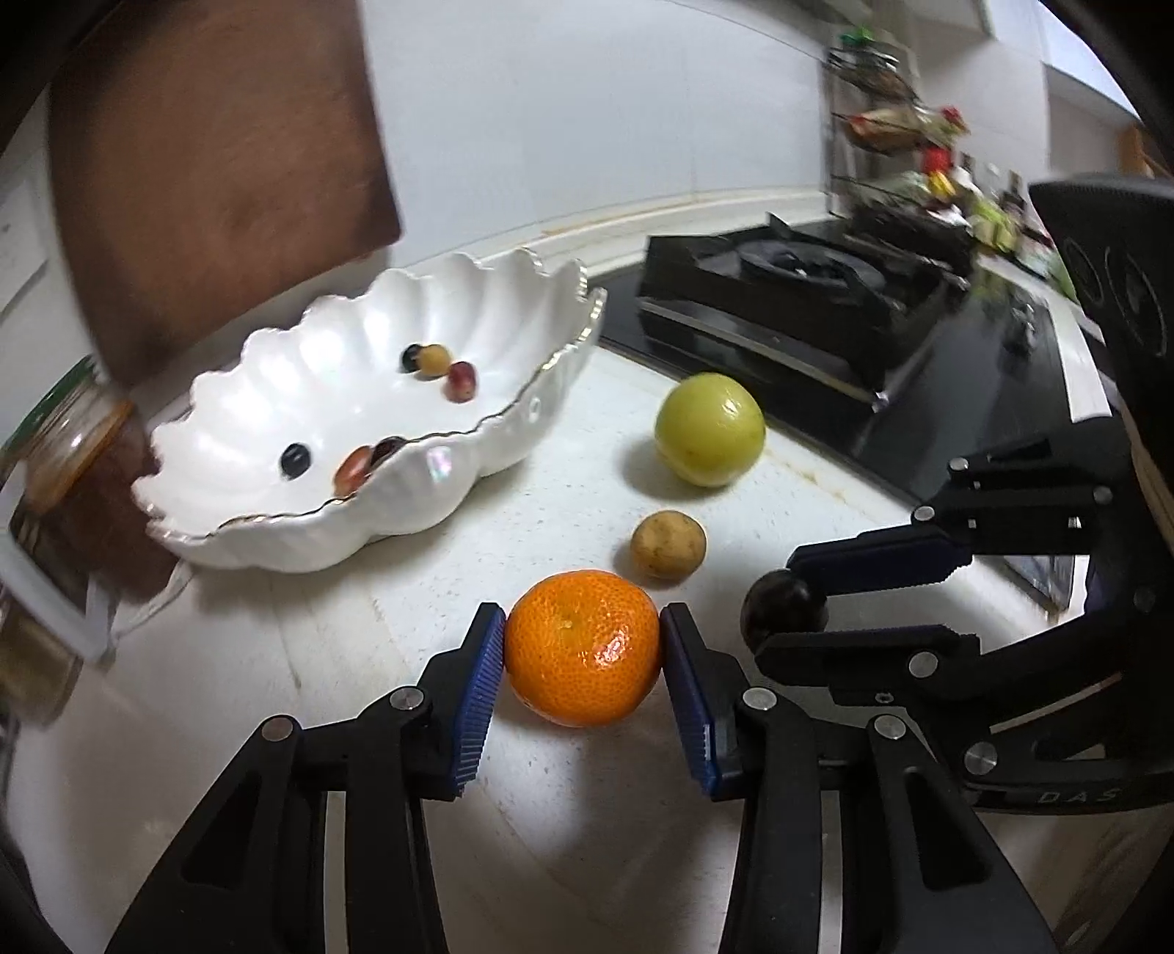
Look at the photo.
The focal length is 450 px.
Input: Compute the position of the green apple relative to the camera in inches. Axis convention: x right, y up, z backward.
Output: (2.0, 1.1, -6.8)
